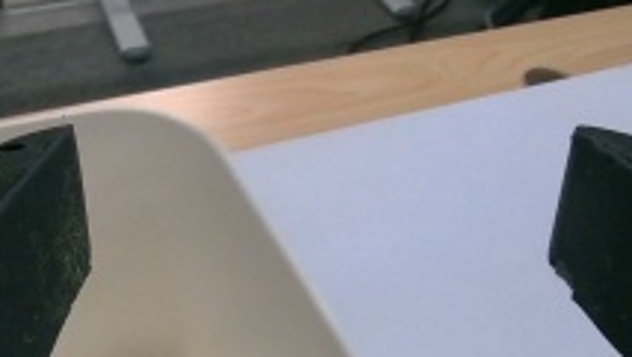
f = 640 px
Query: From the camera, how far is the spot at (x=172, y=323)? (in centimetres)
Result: approximately 27.6 centimetres
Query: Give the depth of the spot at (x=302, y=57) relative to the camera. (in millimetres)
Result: approximately 1694 millimetres
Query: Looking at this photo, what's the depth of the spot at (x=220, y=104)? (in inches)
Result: approximately 18.4 inches
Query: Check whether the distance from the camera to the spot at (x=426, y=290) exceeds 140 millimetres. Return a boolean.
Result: true
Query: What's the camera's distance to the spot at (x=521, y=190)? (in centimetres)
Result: approximately 42.2 centimetres
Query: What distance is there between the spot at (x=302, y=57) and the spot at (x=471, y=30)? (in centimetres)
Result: approximately 54.1 centimetres
